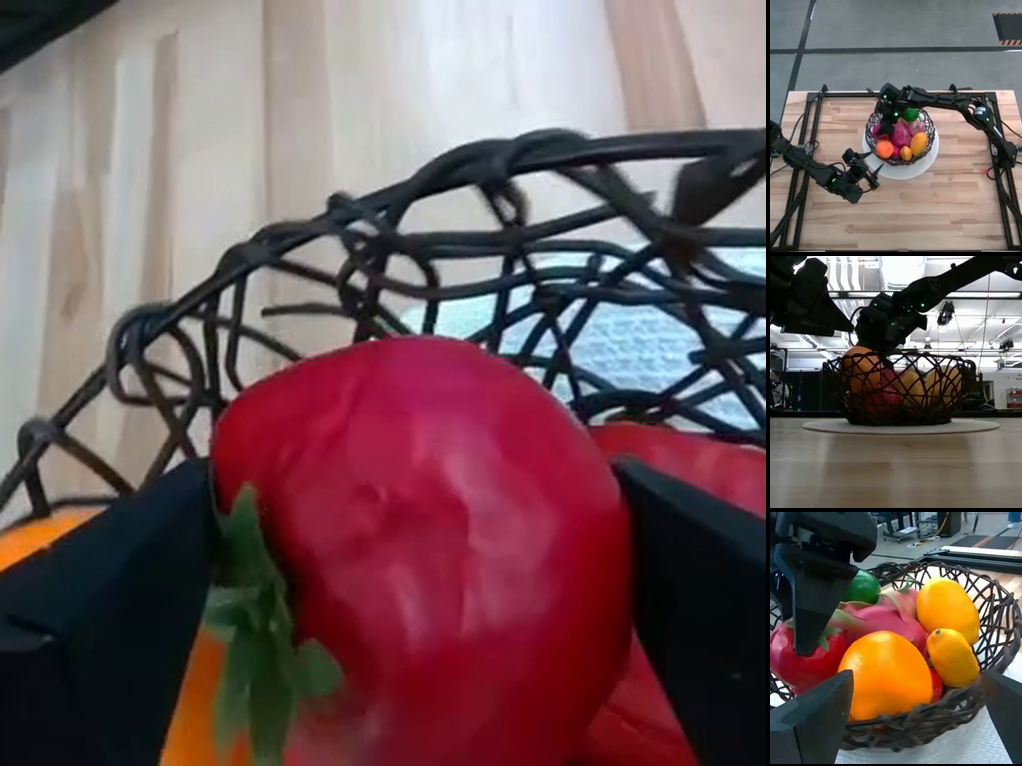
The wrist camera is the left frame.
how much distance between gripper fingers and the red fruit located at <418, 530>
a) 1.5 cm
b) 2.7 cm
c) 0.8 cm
b) 2.7 cm

